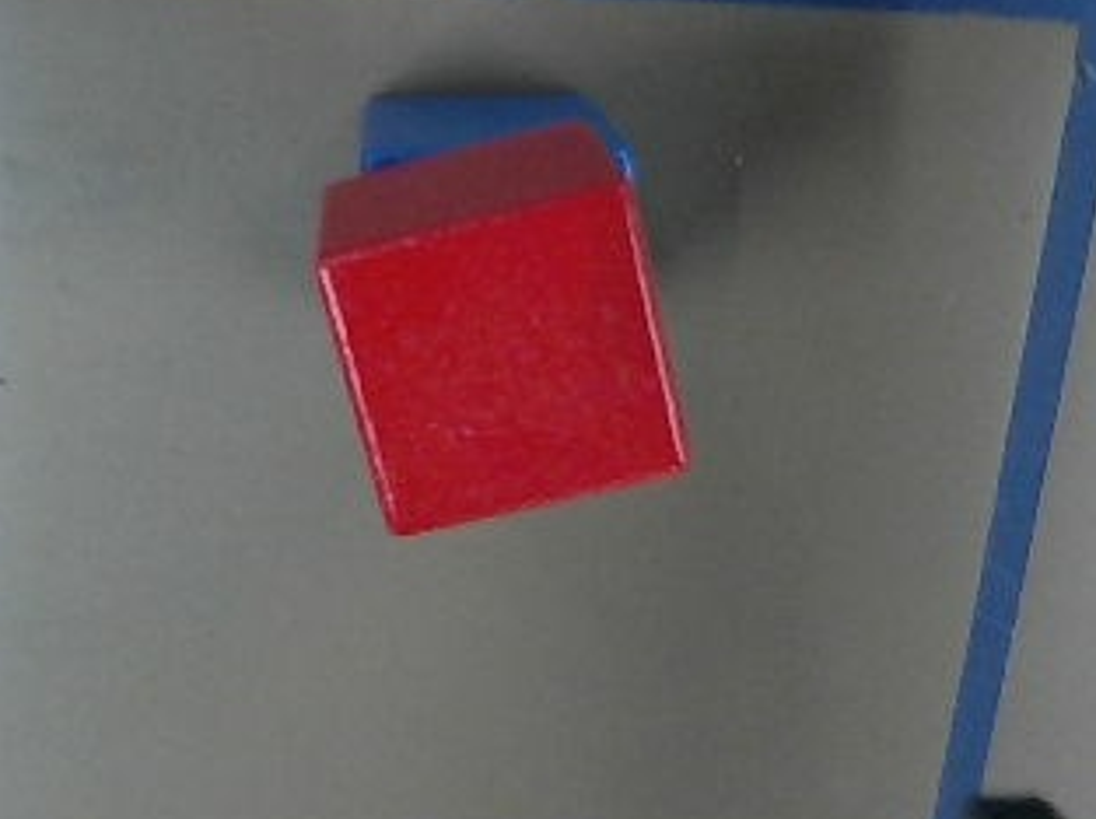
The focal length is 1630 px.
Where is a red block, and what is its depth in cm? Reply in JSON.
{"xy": [484, 274], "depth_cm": 25.1}
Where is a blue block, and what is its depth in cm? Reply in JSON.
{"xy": [414, 124], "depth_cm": 32.2}
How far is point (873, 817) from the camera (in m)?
0.384
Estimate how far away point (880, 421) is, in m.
0.355
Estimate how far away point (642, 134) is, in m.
0.337
